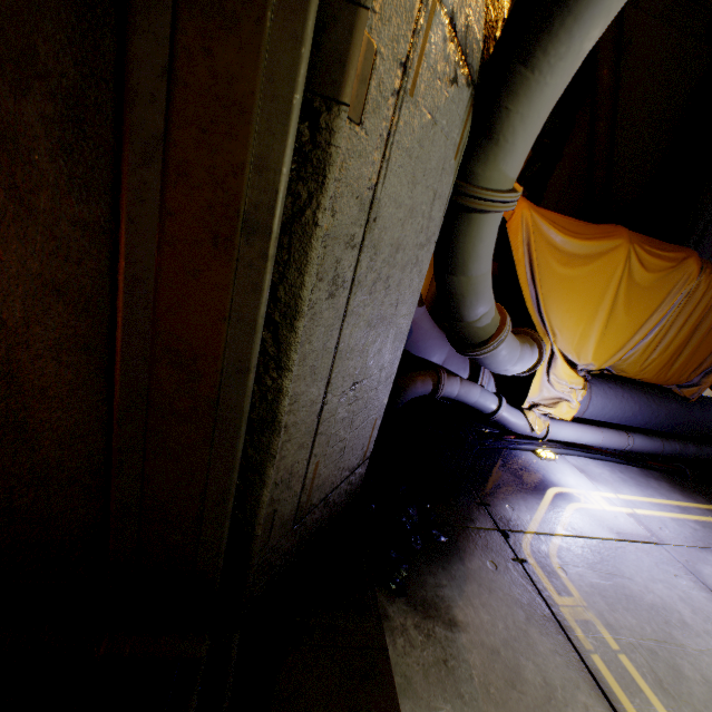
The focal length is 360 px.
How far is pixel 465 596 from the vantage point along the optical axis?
201cm

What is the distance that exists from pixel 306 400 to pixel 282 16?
106 centimetres

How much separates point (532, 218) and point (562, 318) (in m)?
1.16

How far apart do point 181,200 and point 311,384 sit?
0.72 m

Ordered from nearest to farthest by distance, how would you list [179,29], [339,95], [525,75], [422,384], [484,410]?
[179,29] < [339,95] < [525,75] < [422,384] < [484,410]

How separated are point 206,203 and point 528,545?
2.86 metres

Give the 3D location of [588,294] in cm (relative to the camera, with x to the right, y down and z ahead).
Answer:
(252, -66, 387)

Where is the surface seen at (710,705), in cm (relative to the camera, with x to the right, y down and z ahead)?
(176, 174, 177)

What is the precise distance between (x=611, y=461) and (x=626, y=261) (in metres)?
2.28

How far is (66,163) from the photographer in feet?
2.71

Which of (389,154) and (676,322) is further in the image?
(676,322)

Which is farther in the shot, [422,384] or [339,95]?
[422,384]

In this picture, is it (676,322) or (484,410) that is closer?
(484,410)

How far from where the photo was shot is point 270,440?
116 cm

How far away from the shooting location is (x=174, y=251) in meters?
0.88

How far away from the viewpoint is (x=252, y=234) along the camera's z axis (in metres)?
0.89

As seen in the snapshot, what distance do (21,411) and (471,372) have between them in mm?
3846

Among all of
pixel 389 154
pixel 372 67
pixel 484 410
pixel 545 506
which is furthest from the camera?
pixel 484 410

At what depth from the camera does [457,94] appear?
4.92ft

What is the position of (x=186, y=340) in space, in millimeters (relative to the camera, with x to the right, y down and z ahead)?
(-456, -42, 959)

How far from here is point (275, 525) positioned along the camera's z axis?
1503 mm

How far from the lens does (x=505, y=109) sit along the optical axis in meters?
1.62

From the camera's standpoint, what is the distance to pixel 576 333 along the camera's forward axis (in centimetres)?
401
